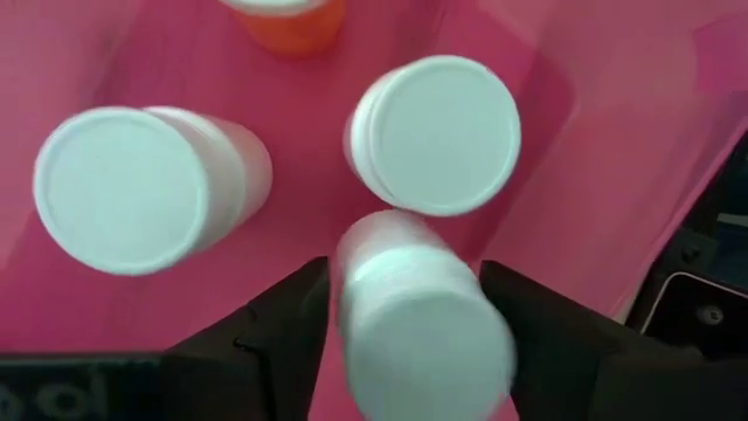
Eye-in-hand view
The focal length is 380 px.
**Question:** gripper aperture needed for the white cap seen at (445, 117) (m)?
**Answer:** I'd estimate 0.034 m.

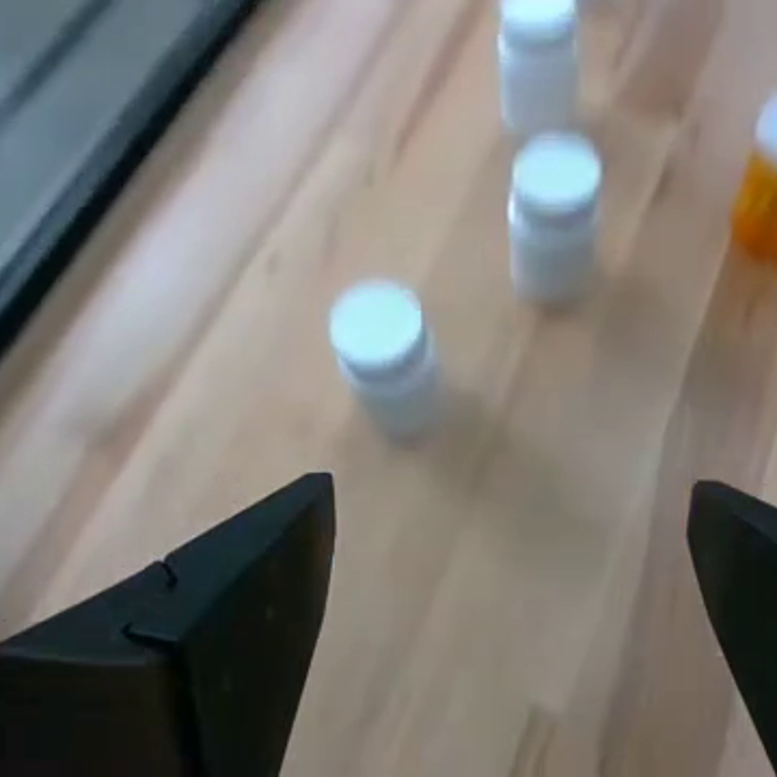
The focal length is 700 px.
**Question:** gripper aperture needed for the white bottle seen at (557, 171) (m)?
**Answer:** I'd estimate 0.036 m.

